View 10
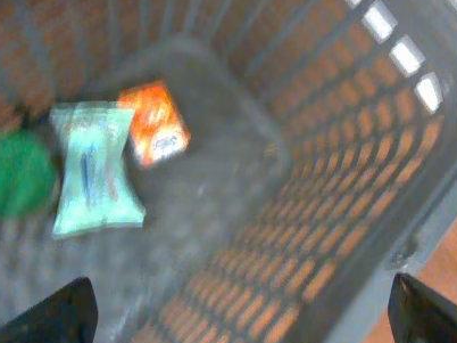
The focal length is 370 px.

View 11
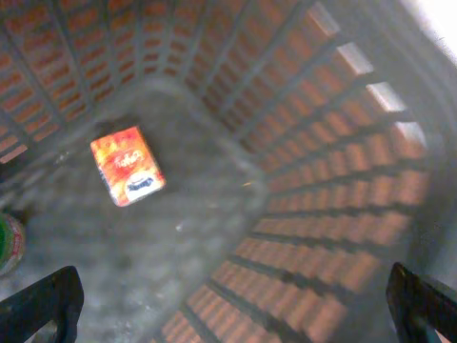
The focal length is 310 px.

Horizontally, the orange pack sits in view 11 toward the left.
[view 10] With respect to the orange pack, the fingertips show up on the right side of the frame.
